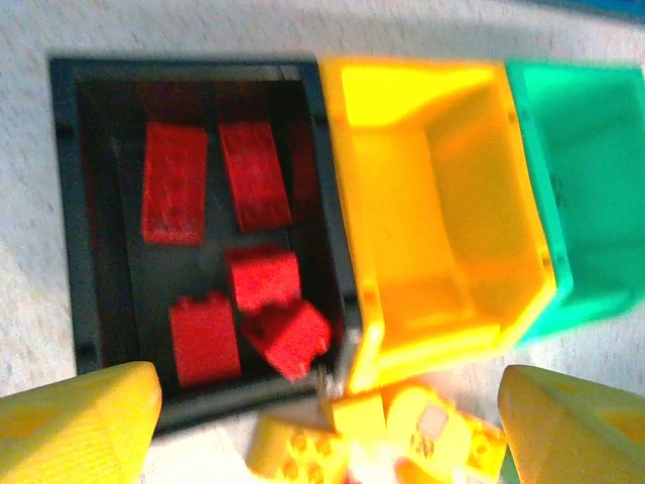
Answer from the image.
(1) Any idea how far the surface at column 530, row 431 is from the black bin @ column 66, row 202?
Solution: 6.8 inches
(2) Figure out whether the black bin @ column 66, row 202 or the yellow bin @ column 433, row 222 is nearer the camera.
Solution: the black bin
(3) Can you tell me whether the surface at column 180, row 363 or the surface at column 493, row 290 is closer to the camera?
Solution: the surface at column 180, row 363
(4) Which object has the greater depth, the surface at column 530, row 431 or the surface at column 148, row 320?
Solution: the surface at column 148, row 320
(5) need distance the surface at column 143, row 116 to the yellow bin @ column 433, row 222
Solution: 8.1 inches
